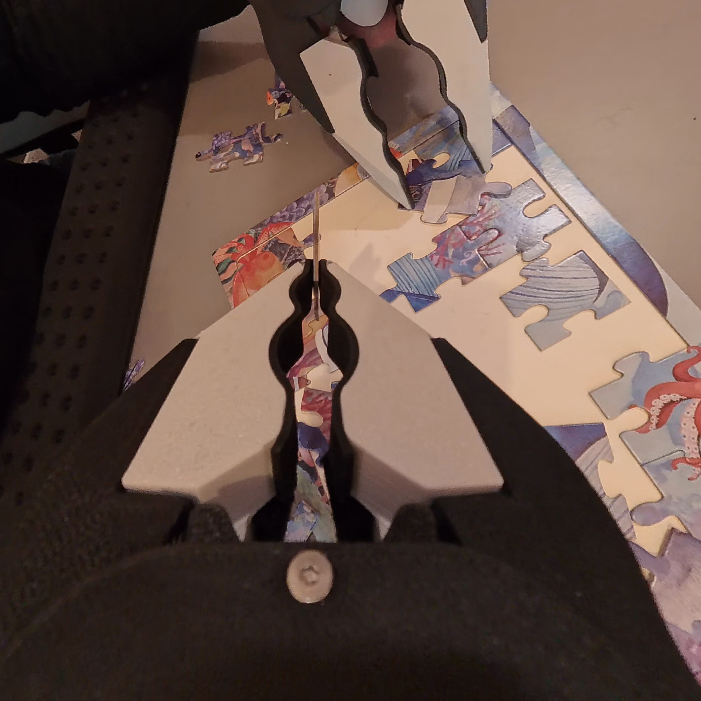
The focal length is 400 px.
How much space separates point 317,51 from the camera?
173mm

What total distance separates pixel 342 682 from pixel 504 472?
4.0 centimetres

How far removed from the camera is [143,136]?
0.944 feet

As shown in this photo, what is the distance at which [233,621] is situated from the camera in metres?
0.049

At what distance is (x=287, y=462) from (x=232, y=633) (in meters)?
0.030

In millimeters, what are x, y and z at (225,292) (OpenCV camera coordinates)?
(-87, -43, 267)

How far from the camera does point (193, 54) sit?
12.31 inches

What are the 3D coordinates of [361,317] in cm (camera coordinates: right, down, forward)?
(0.2, -0.9, 10.2)

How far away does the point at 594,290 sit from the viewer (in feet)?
0.684

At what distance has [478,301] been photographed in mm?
222

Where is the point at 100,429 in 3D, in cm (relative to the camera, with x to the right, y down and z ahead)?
(-4.6, 1.4, 7.1)

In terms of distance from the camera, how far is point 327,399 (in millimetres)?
237

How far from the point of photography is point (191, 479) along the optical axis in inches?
2.58

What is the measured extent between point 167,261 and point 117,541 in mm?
271

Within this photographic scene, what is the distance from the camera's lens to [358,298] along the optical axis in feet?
0.357

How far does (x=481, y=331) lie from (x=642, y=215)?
97mm
